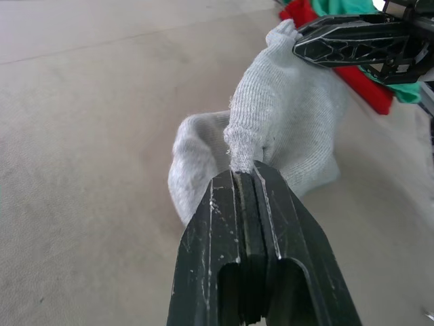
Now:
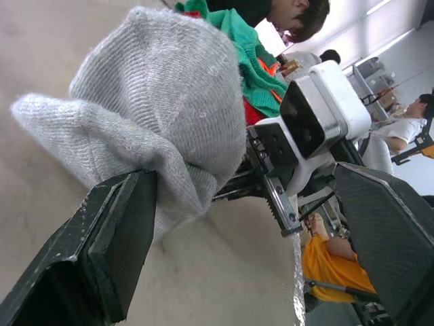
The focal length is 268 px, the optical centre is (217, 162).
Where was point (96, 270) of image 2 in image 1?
on the gripper
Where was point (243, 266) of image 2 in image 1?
[372, 231]
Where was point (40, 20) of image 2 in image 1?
[193, 48]
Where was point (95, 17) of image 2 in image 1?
[223, 32]
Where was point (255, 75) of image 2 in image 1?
hidden
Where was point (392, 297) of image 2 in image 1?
on the gripper
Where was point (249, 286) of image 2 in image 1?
[380, 249]
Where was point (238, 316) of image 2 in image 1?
[372, 271]
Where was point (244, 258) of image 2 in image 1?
[372, 224]
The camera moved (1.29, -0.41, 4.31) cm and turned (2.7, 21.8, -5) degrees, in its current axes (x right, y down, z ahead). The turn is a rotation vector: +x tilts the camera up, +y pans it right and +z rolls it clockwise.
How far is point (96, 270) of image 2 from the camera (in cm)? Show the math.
Match in image 1: it moves with the camera, so can't triangulate
Estimated depth: about 5.9 cm
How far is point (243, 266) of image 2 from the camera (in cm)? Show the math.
Match in image 1: (372, 231)
Lens distortion: small
With the camera's turn undone = (372, 231) rotated by (-2.7, -21.8, 5) degrees = (251, 243)
Disparity in y = 243 - 266 = -23 px
Pixels from centre = 243 - 162 = 81 px
Depth = (focal length * move down - pixels from centre * move ahead) / disparity = (268 * (-0.41) - 81 * 4.31) / (-23) = (-109.88 - 349.11) / (-23) = -458.99 / (-23) = 20.0 cm
